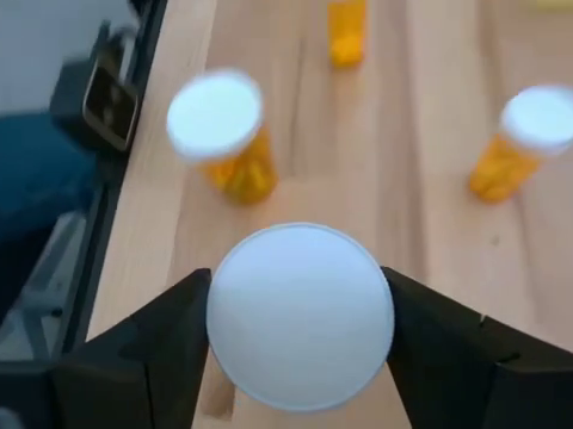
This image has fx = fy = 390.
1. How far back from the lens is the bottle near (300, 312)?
about 92 millimetres
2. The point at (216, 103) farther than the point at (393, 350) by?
about 84 millimetres
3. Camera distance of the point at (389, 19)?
about 264 millimetres
